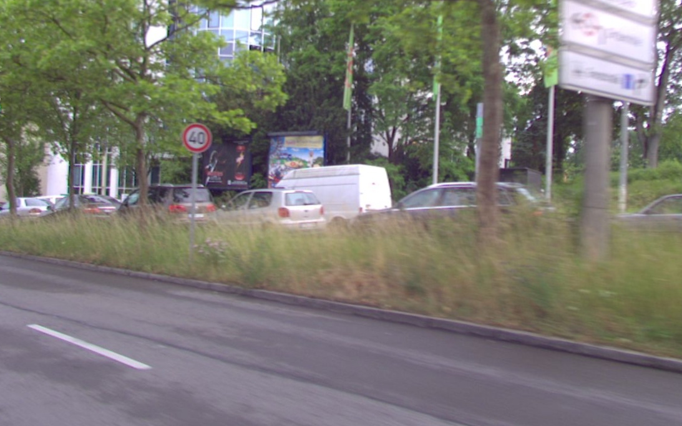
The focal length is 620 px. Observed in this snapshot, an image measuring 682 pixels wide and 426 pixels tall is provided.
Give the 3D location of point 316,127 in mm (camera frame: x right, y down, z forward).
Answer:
(-1119, -3775, 28150)

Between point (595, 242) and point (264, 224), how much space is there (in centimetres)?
737

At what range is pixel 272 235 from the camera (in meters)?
12.4

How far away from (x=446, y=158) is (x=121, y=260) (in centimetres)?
1868

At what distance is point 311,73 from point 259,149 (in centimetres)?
453

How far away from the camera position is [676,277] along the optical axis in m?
6.83

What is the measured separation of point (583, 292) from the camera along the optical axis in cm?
717

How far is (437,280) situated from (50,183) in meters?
49.7

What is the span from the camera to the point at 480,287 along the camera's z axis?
8.04 meters

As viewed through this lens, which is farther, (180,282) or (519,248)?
(180,282)

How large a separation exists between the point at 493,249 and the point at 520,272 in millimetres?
776

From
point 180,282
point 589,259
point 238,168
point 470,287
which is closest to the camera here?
point 589,259

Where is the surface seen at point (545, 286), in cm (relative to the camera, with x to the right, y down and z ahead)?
(234, 81, 718)

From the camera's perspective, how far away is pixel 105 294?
37.4 feet

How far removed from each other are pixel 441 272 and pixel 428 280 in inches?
11.4

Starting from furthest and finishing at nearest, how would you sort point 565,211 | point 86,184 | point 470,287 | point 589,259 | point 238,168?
point 86,184 → point 238,168 → point 565,211 → point 470,287 → point 589,259

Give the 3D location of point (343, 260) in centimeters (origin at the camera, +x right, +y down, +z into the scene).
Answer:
(4, 75, 1024)

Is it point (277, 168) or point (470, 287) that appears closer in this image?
point (470, 287)

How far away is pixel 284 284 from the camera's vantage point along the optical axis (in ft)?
34.2

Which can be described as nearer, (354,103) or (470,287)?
(470,287)

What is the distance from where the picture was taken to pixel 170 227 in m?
15.2

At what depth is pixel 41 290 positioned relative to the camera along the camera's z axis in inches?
474

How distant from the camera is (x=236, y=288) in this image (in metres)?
11.0
